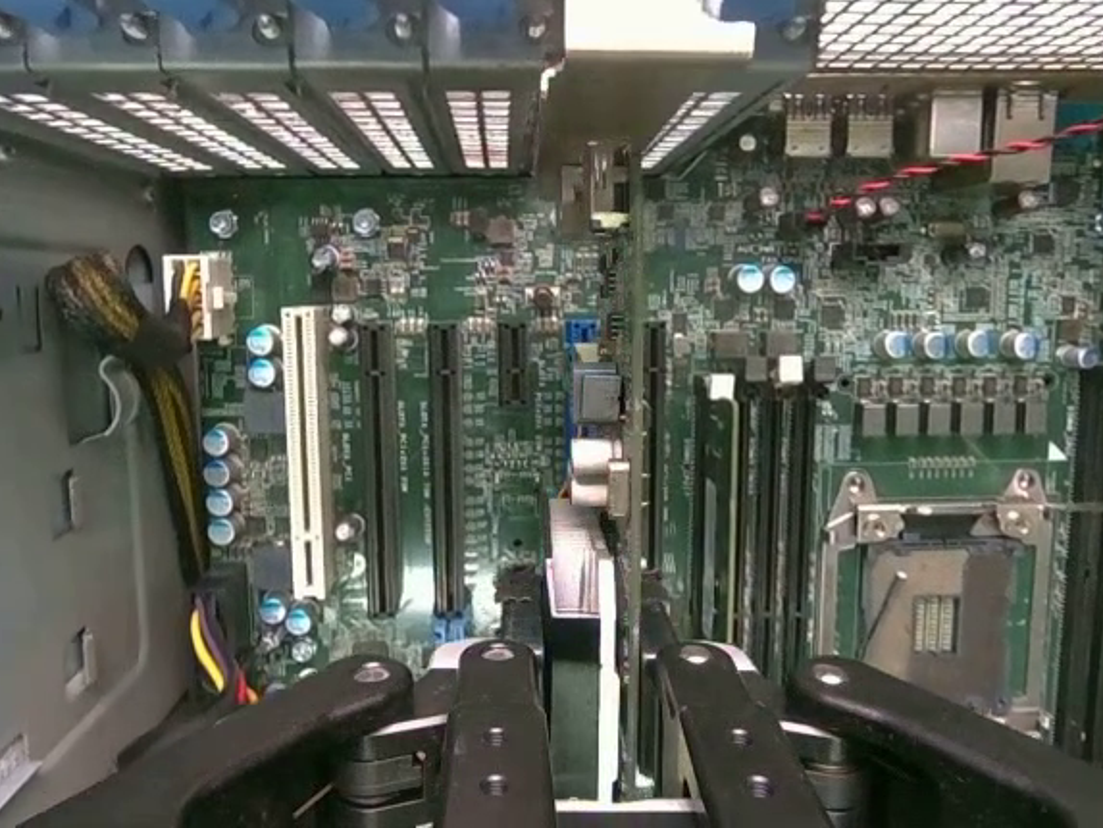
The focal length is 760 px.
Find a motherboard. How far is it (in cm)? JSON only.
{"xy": [867, 357], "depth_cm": 23.4}
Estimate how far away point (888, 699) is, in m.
0.095
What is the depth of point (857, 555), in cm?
24.0
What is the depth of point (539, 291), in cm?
22.5
